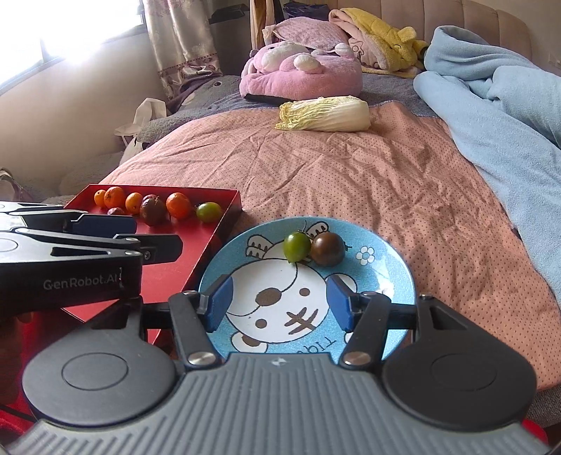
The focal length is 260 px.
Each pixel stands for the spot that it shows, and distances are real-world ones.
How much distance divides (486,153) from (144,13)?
76.15 inches

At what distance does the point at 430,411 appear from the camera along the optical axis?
0.113ft

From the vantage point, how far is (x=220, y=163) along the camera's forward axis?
47.6 centimetres

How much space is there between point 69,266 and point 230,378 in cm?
7.5

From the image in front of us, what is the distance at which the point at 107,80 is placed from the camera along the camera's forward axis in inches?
43.19

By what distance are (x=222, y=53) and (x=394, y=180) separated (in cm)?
175.1

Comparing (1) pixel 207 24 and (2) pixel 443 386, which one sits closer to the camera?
(2) pixel 443 386

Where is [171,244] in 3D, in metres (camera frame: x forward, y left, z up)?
(0.159, 0.070, -0.016)

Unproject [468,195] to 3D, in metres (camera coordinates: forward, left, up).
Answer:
(0.342, -0.303, 0.038)

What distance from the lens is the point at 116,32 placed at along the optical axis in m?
1.05

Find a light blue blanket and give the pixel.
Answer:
(508, 105)

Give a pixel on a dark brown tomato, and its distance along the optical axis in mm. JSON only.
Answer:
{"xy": [328, 249], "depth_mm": 269}

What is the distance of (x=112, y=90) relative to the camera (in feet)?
3.77

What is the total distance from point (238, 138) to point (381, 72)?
2.870 ft

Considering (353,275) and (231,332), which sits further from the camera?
(353,275)

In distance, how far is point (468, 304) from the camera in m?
0.21

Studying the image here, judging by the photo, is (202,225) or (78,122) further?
(78,122)

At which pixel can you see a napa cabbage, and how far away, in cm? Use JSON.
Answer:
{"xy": [324, 114], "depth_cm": 50.6}

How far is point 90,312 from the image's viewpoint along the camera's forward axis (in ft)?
0.78

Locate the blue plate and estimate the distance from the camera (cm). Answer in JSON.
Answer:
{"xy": [396, 266], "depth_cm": 24.2}

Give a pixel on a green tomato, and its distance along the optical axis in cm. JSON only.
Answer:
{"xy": [297, 247], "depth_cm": 28.2}

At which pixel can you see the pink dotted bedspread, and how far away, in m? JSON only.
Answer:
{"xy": [351, 168], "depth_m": 0.406}

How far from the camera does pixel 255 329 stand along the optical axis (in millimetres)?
226
